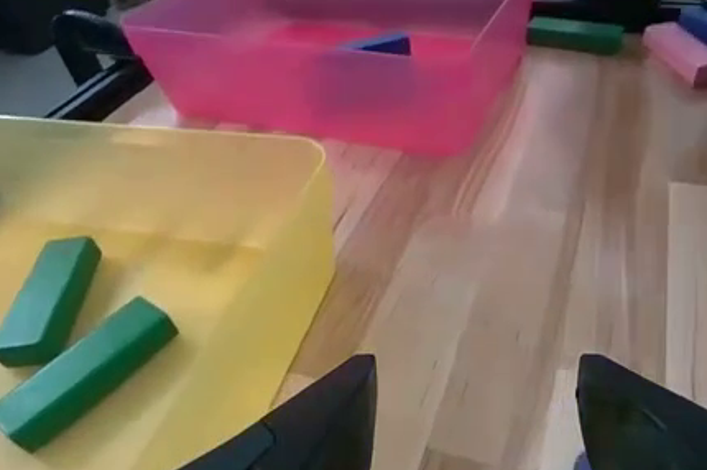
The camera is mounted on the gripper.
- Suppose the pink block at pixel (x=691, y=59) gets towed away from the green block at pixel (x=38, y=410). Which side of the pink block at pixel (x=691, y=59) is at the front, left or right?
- right
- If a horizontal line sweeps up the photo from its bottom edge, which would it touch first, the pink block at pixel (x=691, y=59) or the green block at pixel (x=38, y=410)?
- the green block
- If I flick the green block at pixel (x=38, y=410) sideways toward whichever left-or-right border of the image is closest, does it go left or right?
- left
